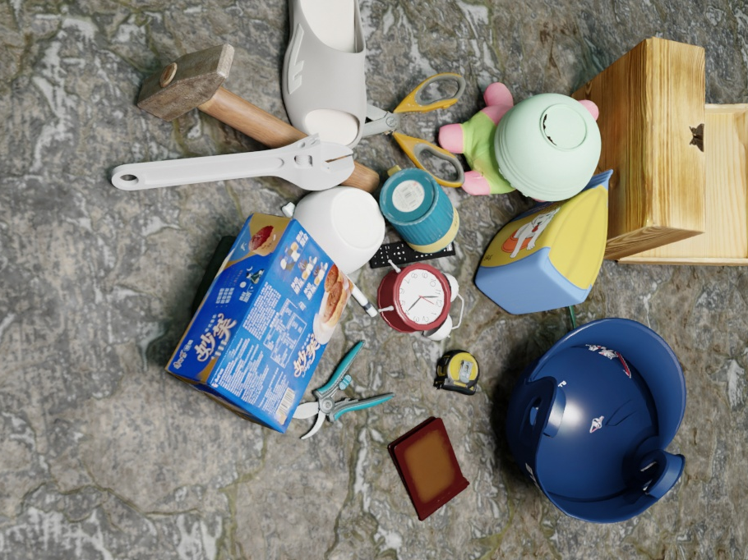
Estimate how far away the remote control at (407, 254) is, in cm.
105.0
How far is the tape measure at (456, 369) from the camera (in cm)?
105.7
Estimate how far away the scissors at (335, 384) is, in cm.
97.0
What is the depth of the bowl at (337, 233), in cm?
95.4
